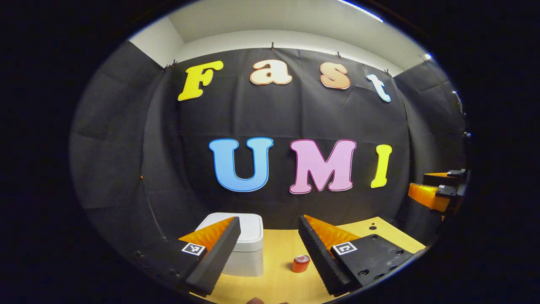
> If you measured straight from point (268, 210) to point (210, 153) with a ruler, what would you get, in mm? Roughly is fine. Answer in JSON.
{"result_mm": 493}
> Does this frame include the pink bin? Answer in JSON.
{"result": false}
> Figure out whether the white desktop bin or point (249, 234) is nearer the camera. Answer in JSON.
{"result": "white desktop bin"}
